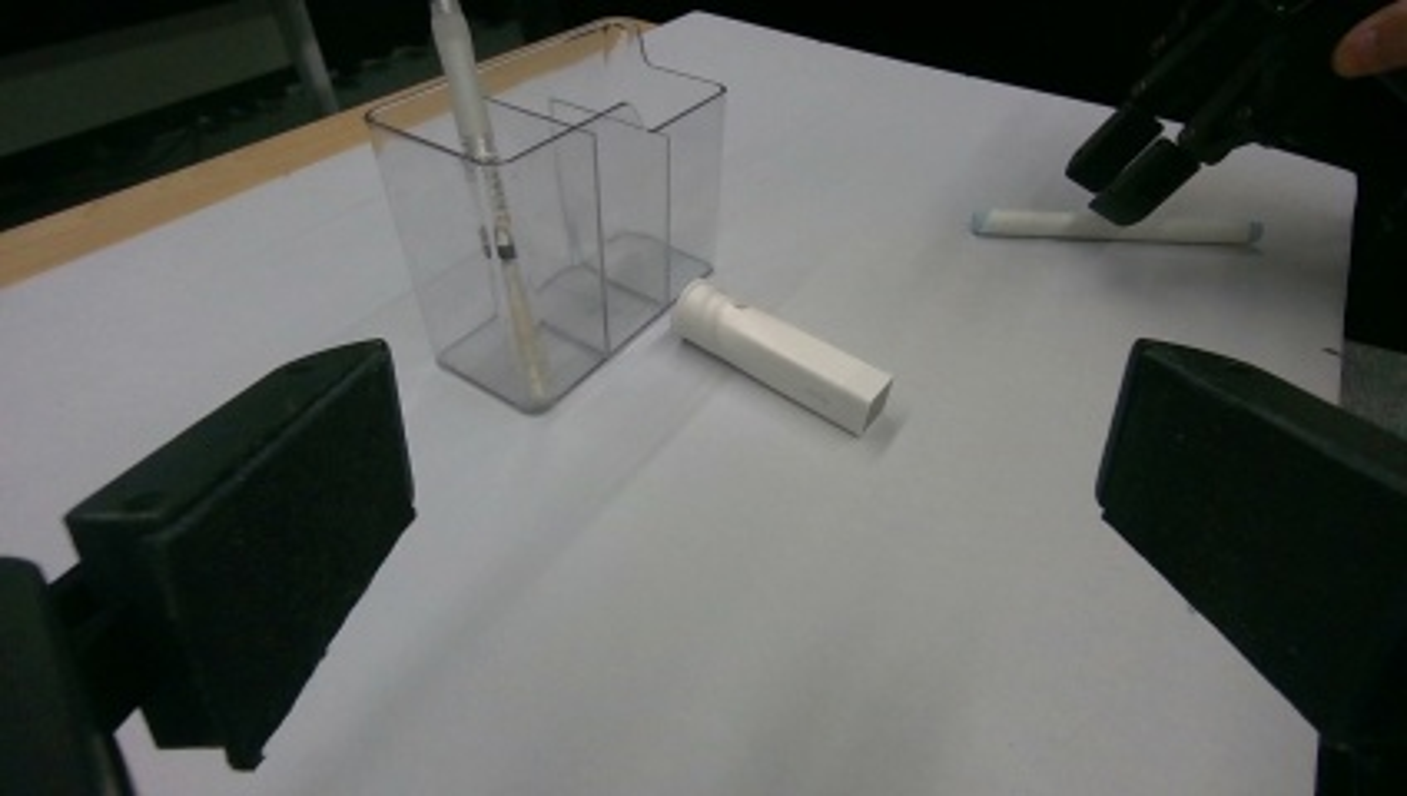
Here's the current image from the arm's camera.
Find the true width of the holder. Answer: It measures about 13.2cm.
